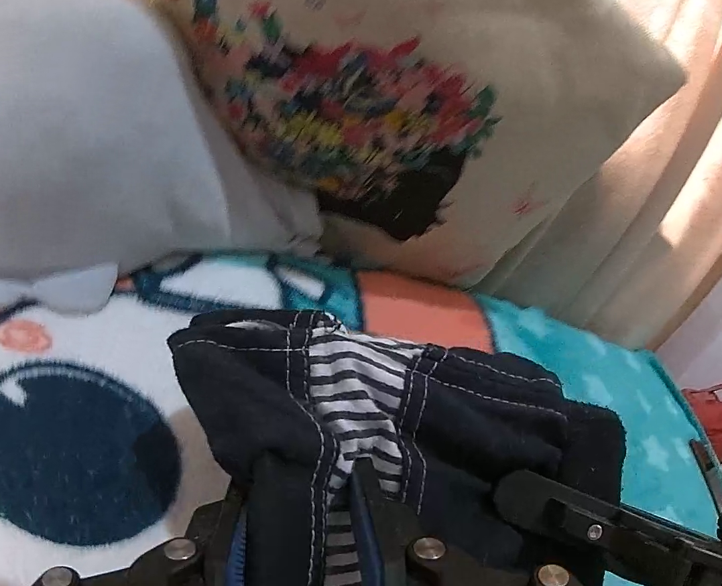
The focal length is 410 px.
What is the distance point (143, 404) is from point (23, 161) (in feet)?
0.436

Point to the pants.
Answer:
(376, 395)

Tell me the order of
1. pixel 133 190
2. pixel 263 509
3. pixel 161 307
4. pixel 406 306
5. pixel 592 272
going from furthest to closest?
pixel 592 272 > pixel 406 306 > pixel 161 307 > pixel 133 190 > pixel 263 509

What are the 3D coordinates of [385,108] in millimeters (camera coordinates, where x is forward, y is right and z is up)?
(217, 16, 105)

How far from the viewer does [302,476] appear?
4.04 inches

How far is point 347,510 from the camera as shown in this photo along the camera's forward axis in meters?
0.104

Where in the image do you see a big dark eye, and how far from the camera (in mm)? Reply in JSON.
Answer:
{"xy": [71, 455], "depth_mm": 129}

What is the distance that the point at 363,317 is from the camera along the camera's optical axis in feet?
0.936

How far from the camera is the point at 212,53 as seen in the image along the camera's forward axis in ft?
0.649

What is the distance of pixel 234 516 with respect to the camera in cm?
8.0

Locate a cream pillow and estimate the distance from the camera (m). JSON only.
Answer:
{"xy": [409, 80], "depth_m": 0.204}

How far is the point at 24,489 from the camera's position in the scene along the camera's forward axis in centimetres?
10.6

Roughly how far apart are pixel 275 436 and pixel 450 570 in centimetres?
6.0

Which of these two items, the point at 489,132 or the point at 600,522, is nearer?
the point at 600,522

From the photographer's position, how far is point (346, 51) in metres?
0.192

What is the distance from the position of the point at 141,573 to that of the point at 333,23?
9.08 inches

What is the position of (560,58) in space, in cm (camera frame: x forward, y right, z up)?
(19.9, 12.3, 14.5)

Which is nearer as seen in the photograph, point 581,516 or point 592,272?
point 581,516

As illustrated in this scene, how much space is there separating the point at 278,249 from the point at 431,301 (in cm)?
13.3

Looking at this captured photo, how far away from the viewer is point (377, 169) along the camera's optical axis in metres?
0.250

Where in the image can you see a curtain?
(711, 80)
